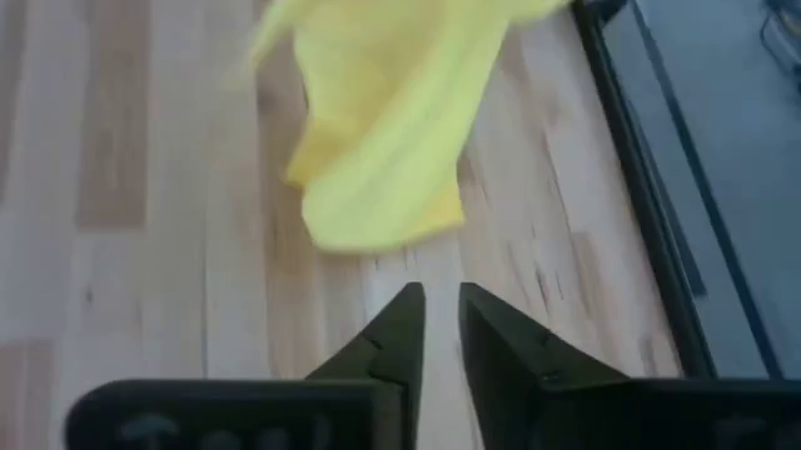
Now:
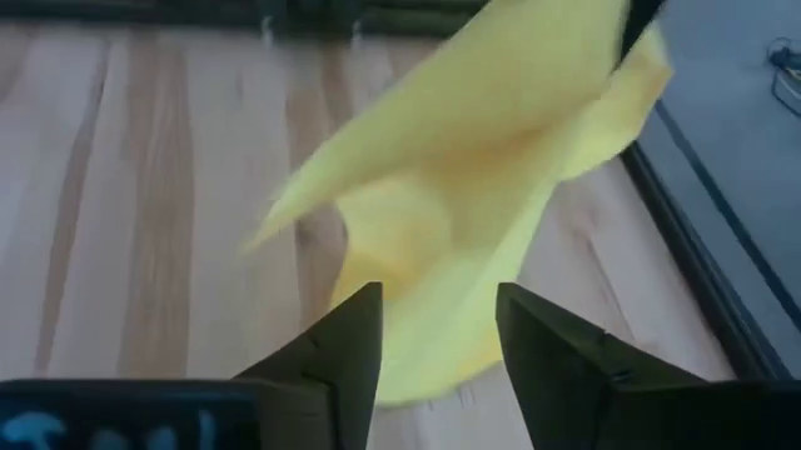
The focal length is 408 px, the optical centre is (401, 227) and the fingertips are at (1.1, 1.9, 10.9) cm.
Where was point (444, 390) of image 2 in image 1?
[390, 251]
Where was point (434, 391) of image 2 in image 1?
[381, 250]
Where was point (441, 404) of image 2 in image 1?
[385, 263]
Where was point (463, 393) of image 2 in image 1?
[407, 253]
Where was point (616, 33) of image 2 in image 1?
out of view
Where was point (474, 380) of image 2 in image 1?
[419, 246]
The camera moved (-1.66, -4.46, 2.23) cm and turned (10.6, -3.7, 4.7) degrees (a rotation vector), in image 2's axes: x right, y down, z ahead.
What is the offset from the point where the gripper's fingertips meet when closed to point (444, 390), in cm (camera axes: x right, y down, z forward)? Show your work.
Match in image 1: (390, 251)
Lens distortion: small
Without the rotation = (390, 251) rotated by (-10.6, 3.7, -4.7) degrees = (422, 328)
Shift in y = 328 − 390 = -62 px
Pixels from centre = 328 − 227 = 101 px
Depth = (focal length × move down − pixels from centre × move ahead) / shift = (408 × (-4.46) − 101 × 2.23) / (-62) = (-1819.68 − 225.23) / (-62) = -2044.91 / (-62) = 33.0 cm
Right of the camera = (x − centre x) × depth / focal length = (444 − 401) × 33.0 / 408 = 3.5 cm
Down from the camera = (y − centre y) × depth / focal length = (390 − 227) × 33.0 / 408 = 13.2 cm
From the fingertips = (right, down, depth) − fingertips = (3.5, 13.2, 33.0) − (1.1, 1.9, 10.9) = (2.4, 11.3, 22.1) cm
Would the fingertips close on that exact spot? no
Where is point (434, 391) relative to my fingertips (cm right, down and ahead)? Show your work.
Match in image 1: (381, 250)
Lens distortion: small
Without the rotation = (381, 250) rotated by (-10.6, 3.7, -4.7) degrees = (412, 328)
Shift in y = 328 − 391 = -63 px
Pixels from centre = 328 − 227 = 101 px
Depth = (focal length × move down − pixels from centre × move ahead) / shift = (408 × (-4.46) − 101 × 2.23) / (-63) = (-1819.68 − 225.23) / (-63) = -2044.91 / (-63) = 32.5 cm
Right of the camera = (x − centre x) × depth / focal length = (434 − 401) × 32.5 / 408 = 2.6 cm
Down from the camera = (y − centre y) × depth / focal length = (391 − 227) × 32.5 / 408 = 13.1 cm
From the fingertips = (right, down, depth) − fingertips = (2.6, 13.1, 32.5) − (1.1, 1.9, 10.9) = (1.5, 11.2, 21.6) cm
Would the fingertips close on that exact spot? no
